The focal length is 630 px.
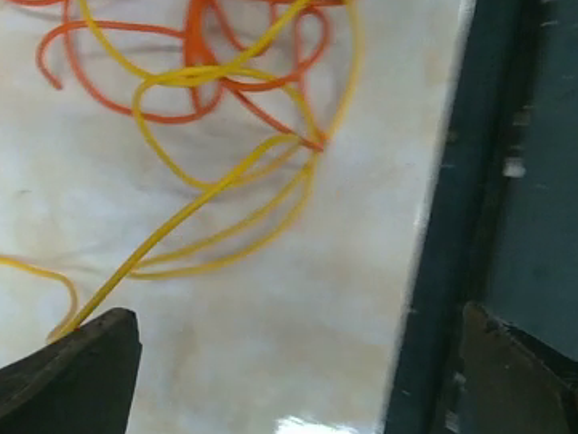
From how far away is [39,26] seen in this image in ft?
0.634

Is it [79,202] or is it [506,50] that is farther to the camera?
[79,202]

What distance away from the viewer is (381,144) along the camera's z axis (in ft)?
0.598

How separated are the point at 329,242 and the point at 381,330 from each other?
0.031 meters

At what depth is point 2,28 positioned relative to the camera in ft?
0.640

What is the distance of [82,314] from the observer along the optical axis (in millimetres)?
202

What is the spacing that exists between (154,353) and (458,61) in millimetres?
128

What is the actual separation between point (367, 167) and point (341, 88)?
0.024m

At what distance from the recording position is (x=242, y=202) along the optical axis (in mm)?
190

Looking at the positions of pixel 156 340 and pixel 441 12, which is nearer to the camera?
pixel 441 12

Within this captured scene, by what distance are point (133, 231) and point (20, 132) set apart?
48mm

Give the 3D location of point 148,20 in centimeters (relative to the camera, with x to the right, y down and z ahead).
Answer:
(-4.2, -5.8, 18.8)

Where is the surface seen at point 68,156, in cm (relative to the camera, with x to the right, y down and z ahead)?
(-6.9, -1.9, 19.7)

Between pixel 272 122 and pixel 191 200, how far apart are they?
0.035m

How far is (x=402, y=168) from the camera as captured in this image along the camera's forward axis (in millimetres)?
182

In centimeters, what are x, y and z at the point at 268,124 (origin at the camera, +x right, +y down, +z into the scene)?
(-0.6, -2.7, 18.6)

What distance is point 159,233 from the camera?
195 mm

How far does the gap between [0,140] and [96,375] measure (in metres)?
0.114

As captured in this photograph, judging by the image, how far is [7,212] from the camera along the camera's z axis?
20.2cm

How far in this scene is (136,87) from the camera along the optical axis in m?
0.191
